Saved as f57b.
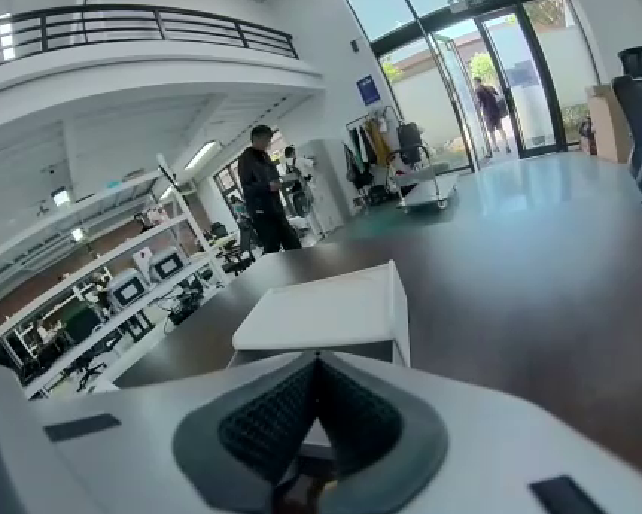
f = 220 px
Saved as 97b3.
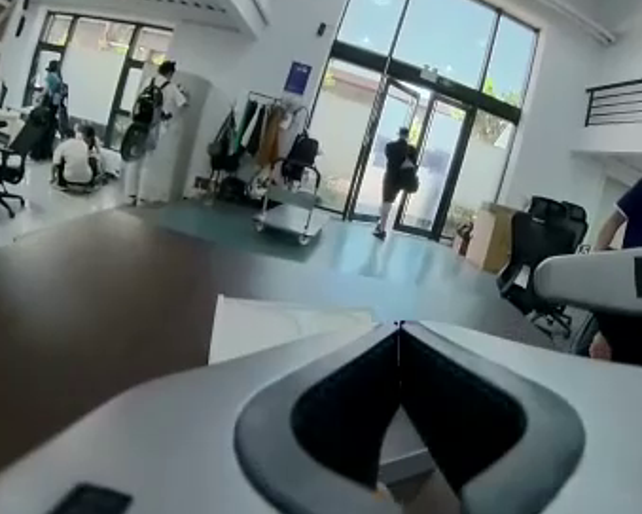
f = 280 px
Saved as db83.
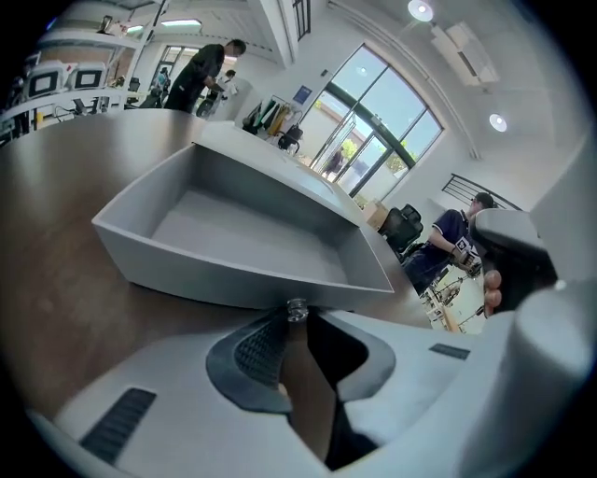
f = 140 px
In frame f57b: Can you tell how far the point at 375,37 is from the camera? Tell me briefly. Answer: Close to 277 centimeters.
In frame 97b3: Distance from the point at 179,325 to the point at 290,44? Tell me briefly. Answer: That's roughly 429 centimeters.
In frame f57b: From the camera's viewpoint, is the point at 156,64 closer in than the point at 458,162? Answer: yes
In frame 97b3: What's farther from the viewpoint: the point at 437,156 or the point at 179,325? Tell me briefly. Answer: The point at 437,156 is deeper.
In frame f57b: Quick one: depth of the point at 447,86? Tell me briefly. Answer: About 277 centimeters from the camera.
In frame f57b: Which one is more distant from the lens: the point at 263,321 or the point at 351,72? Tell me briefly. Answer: The point at 351,72, by depth.
